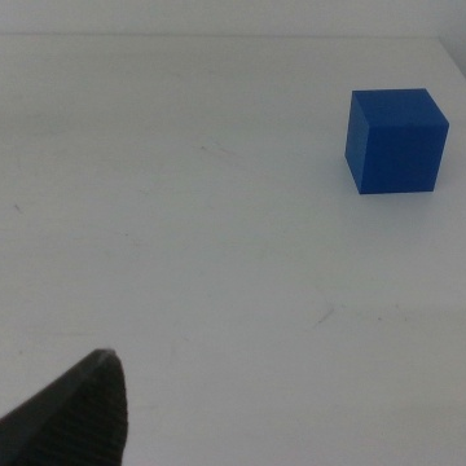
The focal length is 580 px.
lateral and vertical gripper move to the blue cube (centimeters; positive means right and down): 6.9, -0.3
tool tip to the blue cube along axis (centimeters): 25.8
